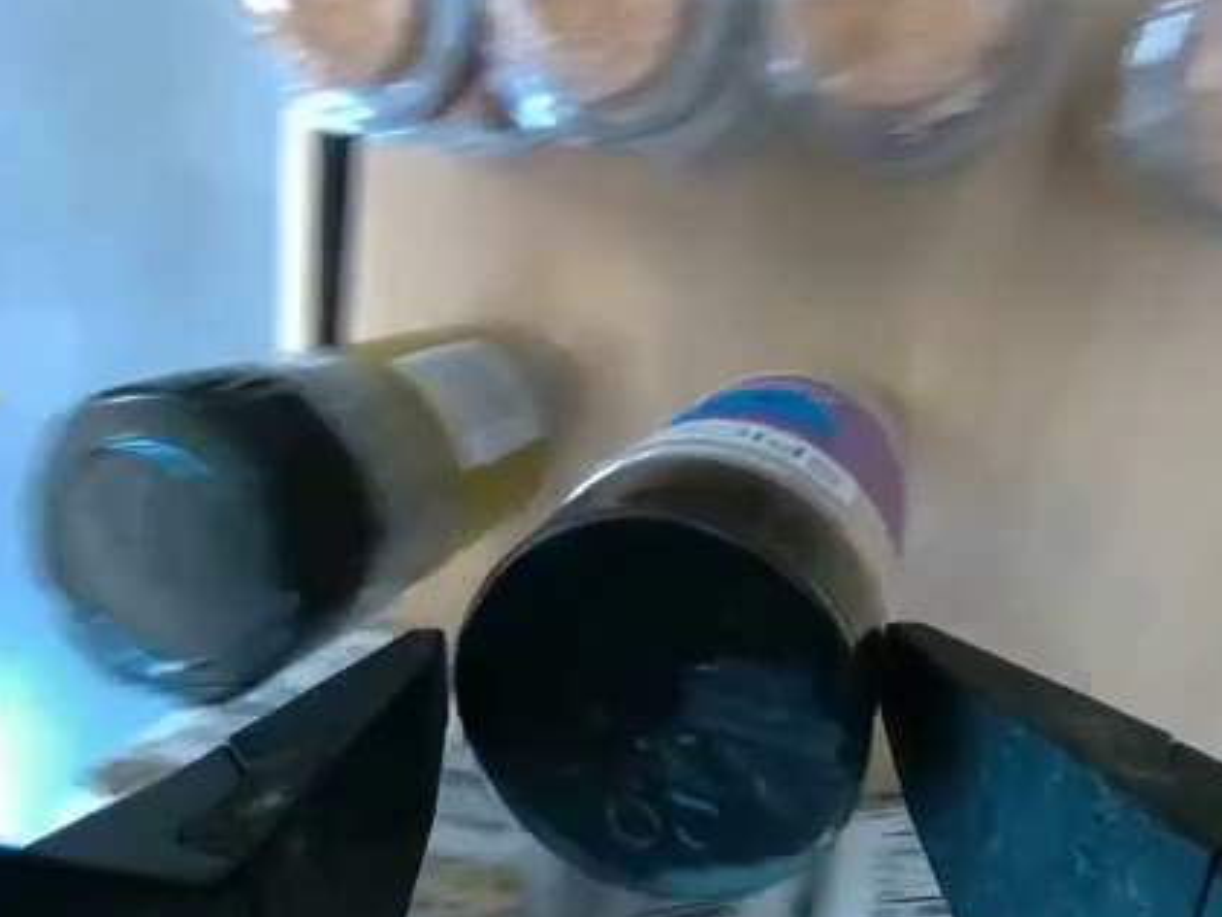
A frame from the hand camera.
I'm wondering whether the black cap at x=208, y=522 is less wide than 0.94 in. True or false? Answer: False.
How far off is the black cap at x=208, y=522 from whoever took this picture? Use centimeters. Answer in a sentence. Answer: The black cap at x=208, y=522 sits 12 cm from the camera.
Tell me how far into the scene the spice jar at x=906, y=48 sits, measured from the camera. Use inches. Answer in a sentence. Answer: Along the camera's viewing axis, the spice jar at x=906, y=48 is 5 in out.
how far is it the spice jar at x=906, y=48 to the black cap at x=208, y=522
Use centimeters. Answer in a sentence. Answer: The distance of the spice jar at x=906, y=48 from the black cap at x=208, y=522 is about 10 cm.
